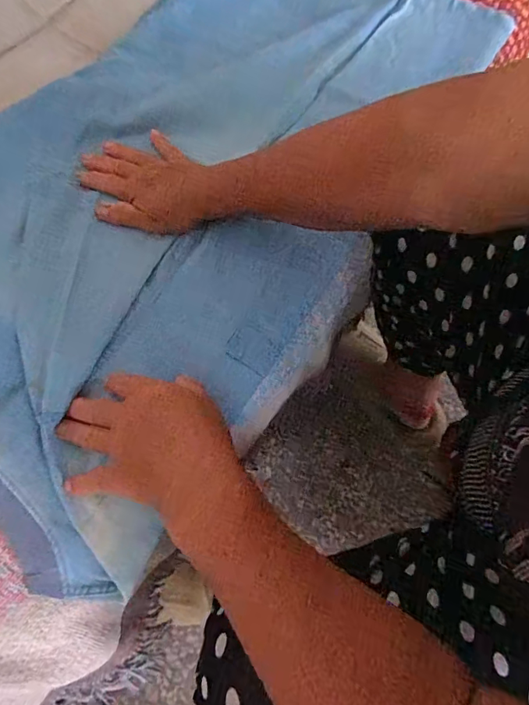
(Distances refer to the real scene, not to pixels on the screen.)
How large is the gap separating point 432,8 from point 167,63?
13.21 inches

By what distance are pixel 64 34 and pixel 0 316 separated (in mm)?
463

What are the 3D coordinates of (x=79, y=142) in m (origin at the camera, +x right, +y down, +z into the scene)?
(-0.210, -0.238, 0.471)

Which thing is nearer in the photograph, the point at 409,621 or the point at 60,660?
the point at 409,621

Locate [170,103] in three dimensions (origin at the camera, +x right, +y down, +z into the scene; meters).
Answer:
(-0.115, -0.298, 0.507)

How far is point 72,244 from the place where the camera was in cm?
41.5

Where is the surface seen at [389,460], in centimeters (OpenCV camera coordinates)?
(20.6, 17.9, 81.1)

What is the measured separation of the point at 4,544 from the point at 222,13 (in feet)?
2.126

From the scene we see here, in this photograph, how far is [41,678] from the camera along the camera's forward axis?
0.334m

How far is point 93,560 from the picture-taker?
0.336m

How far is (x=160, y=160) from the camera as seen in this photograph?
455 mm

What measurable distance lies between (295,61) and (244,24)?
10.1 centimetres

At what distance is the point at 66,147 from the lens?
465 millimetres

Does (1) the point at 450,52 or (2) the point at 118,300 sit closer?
(2) the point at 118,300

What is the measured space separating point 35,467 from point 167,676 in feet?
1.685

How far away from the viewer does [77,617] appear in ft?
1.137

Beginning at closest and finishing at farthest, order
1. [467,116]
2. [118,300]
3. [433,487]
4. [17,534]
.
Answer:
[467,116]
[17,534]
[118,300]
[433,487]

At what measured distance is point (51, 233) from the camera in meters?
0.415

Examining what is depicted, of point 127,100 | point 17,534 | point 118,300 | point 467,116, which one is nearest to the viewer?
point 467,116

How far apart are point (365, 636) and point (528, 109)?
1.008ft

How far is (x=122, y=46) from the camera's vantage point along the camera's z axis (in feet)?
1.760

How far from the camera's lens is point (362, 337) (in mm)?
831
